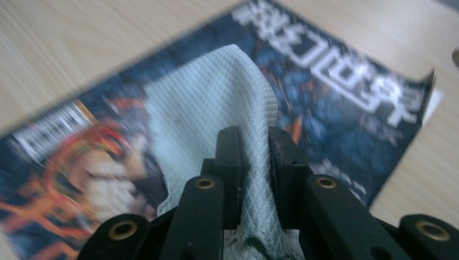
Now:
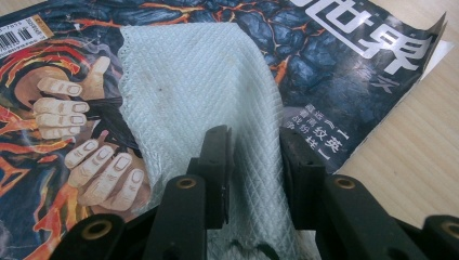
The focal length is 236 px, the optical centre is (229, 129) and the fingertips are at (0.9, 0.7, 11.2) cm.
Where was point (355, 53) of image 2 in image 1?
[359, 108]
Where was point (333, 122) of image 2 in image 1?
[349, 175]
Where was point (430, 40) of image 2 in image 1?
[423, 92]
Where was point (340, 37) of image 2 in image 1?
[344, 93]
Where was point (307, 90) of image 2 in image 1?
[323, 148]
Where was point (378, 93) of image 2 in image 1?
[385, 145]
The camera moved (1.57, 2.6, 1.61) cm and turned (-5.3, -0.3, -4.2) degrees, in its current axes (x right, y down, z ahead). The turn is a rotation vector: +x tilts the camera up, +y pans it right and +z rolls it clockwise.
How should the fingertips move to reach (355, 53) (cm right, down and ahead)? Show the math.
In image 1: (359, 108)
Lens distortion: small
With the camera's turn undone = (359, 108) rotated by (5.3, 0.3, 4.2) degrees = (364, 95)
Parallax in y = 95 − 53 = 42 px
Pixels from centre = 95 − 129 = -34 px
Depth = (focal length × move down − pixels from centre × move ahead) / parallax = (236 × 2.6 − (-34) × 1.61) / 42 = (613.6 − (-54.74)) / 42 = 668.34 / 42 = 15.9 cm
Right of the camera = (x − centre x) × depth / focal length = (355 − 229) × 15.9 / 236 = 8.5 cm
Down from the camera = (y − centre y) × depth / focal length = (53 − 129) × 15.9 / 236 = -5.1 cm
Offset = (right, down, depth) − fingertips = (8.5, -5.1, 15.9) − (0.9, 0.7, 11.2) = (7.6, -5.8, 4.7) cm
Is that point where the fingertips would close? no
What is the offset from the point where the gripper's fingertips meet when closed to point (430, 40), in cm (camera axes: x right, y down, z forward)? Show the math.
In image 1: (423, 92)
Lens distortion: small
With the camera's turn undone = (423, 92) rotated by (5.3, 0.3, 4.2) degrees = (431, 84)
Parallax in y = 84 − 40 = 44 px
Pixels from centre = 84 − 129 = -45 px
Depth = (focal length × move down − pixels from centre × move ahead) / parallax = (236 × 2.6 − (-45) × 1.61) / 44 = (613.6 − (-72.45)) / 44 = 686.05 / 44 = 15.6 cm
Right of the camera ≈ 13.4 cm
Down from the camera ≈ -6.0 cm
Offset = (right, down, depth) − fingertips = (13.4, -6.0, 15.6) − (0.9, 0.7, 11.2) = (12.5, -6.7, 4.4) cm
Is that point where the fingertips would close? no
